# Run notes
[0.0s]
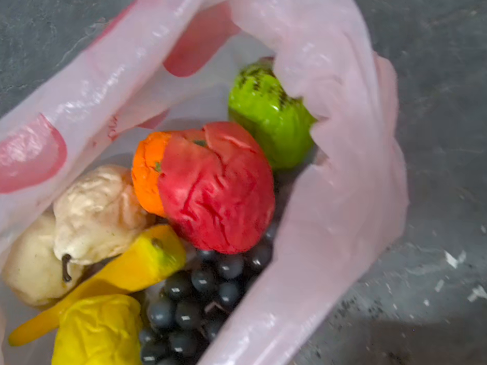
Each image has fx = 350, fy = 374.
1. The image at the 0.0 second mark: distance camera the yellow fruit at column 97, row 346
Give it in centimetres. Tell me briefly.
Roughly 24 centimetres from the viewpoint.
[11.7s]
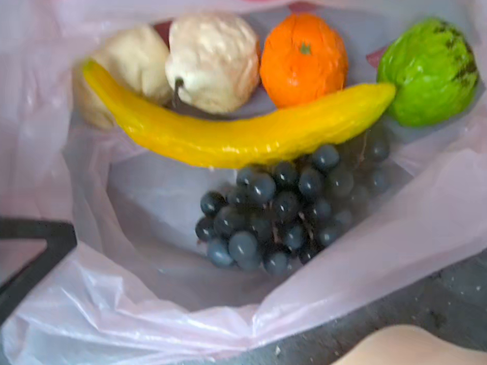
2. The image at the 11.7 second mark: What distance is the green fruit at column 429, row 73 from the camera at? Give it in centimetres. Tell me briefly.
Somewhere near 22 centimetres.
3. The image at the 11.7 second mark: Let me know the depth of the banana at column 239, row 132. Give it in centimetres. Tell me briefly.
Maybe 25 centimetres.
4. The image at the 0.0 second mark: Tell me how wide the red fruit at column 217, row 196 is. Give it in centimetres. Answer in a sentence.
I'd put it at 6 centimetres.
